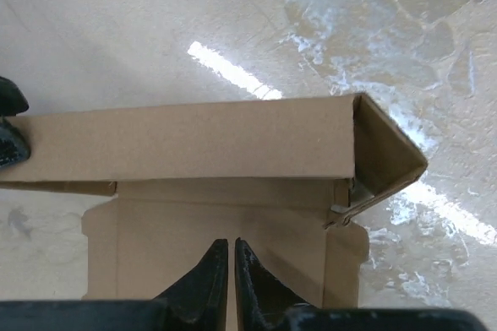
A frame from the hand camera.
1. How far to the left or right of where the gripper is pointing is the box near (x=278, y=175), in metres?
right: 0.014 m
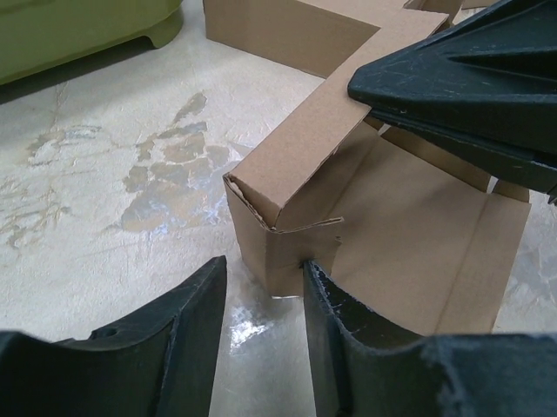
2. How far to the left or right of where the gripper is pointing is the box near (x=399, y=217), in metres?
right: 0.079 m
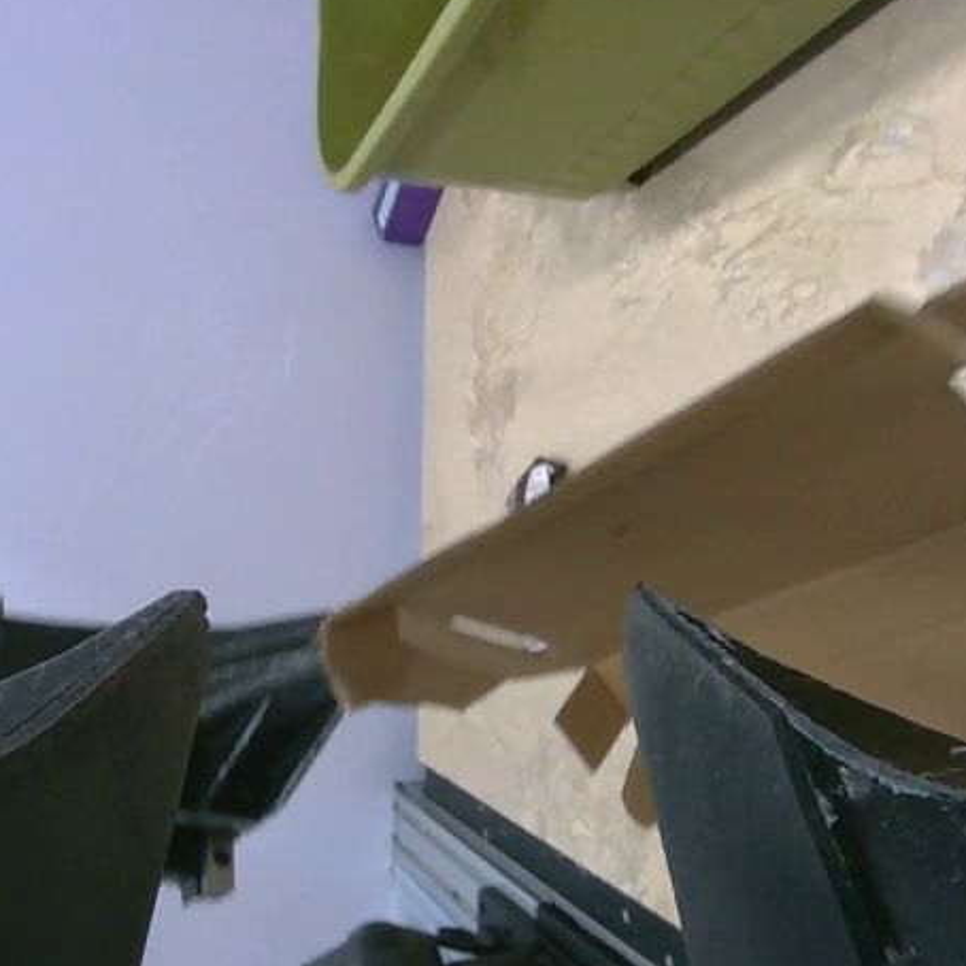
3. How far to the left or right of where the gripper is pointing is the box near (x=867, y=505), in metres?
right: 0.102 m
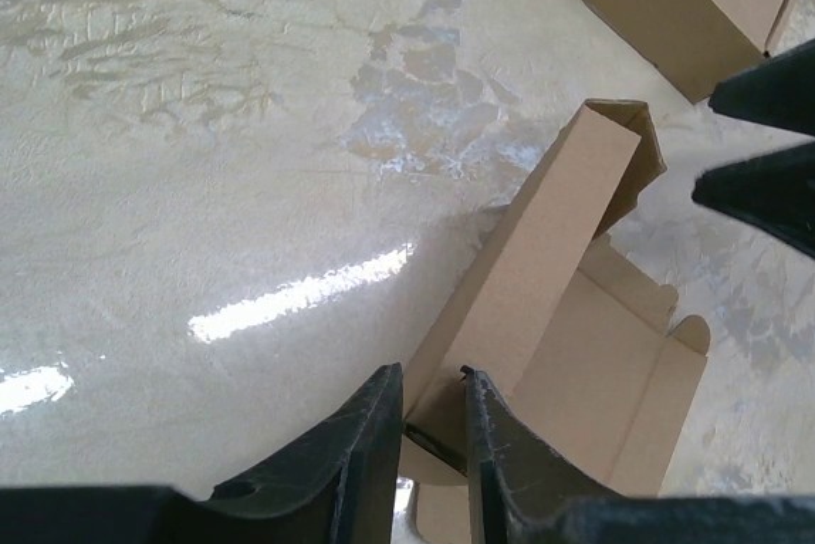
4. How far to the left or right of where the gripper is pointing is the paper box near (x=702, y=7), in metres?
right: 0.137 m
